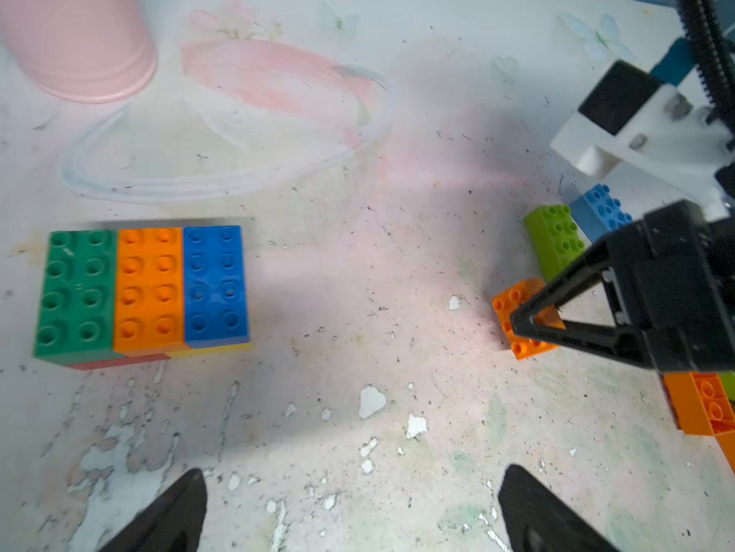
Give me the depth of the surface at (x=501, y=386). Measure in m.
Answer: The depth is 0.235 metres.
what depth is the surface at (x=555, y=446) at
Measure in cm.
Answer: Roughly 23.1 centimetres from the viewpoint.
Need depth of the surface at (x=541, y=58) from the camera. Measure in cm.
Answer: Roughly 39.0 centimetres from the viewpoint.
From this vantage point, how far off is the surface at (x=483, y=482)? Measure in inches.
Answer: I'd estimate 8.2 inches.
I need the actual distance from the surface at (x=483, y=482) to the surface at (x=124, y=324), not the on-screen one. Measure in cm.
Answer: 23.6 centimetres or so.
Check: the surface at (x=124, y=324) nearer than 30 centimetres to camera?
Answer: yes
